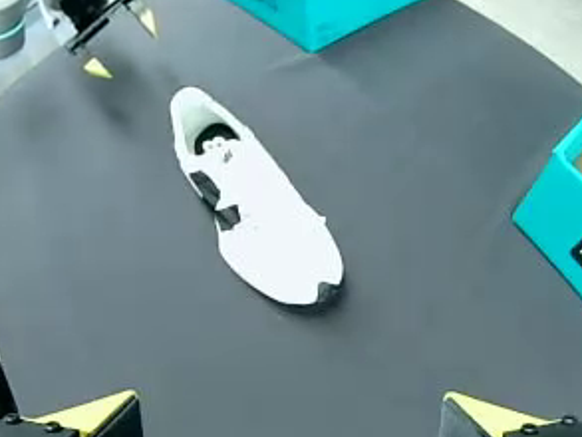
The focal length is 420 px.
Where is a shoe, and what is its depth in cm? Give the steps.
Position in the image: (277, 245)
Endpoints: (217, 227), (283, 172)
Size in pixels = sqrt((283 - 217)^2 + (227 - 172)^2) = 86 px
Real size: about 9.4 cm
Distance from the camera = focal length * real size / size in pixels = 420 * 9.4 / 86 = 45.9 cm
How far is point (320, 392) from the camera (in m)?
0.419
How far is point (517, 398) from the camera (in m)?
0.384
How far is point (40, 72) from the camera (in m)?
0.739
